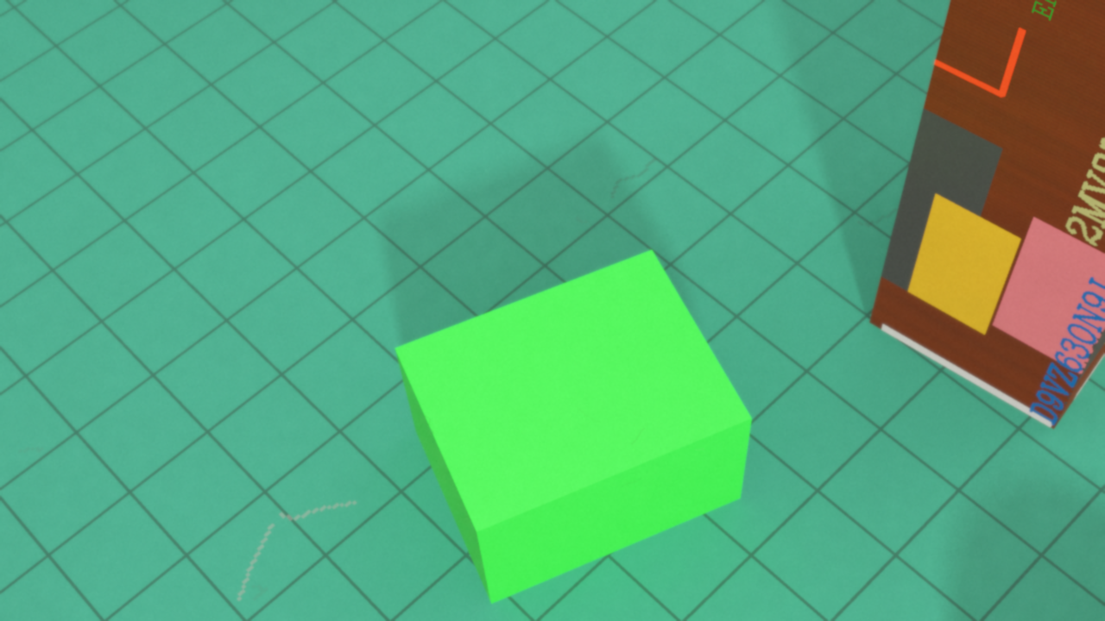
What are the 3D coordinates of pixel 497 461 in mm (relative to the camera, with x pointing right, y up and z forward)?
(-8, -22, 214)

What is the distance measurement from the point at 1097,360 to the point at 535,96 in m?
0.116

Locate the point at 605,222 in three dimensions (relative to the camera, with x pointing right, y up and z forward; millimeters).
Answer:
(10, 16, 270)

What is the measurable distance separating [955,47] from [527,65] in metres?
0.115

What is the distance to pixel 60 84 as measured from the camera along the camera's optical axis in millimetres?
296

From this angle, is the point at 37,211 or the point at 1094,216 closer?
the point at 1094,216

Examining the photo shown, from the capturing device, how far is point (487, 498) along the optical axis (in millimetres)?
210

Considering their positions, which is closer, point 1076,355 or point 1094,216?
point 1094,216

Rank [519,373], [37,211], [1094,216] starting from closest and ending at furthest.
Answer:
[1094,216], [519,373], [37,211]

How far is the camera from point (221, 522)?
9.43 inches

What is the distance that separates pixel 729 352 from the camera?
0.831 feet

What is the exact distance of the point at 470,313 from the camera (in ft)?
0.854

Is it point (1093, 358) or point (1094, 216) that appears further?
point (1093, 358)

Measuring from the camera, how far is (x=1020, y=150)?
20.1cm

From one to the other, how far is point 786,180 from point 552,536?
0.299ft

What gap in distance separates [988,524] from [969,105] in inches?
2.81

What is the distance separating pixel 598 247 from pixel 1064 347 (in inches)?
3.31

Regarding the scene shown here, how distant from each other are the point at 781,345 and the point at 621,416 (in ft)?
0.158

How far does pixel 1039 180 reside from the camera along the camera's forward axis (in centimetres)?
20.3

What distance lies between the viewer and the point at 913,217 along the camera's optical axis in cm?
22.6

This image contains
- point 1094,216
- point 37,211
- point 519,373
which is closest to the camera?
point 1094,216

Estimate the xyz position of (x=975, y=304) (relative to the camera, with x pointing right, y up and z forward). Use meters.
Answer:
(0.067, 0.001, 0.232)

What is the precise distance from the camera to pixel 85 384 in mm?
255
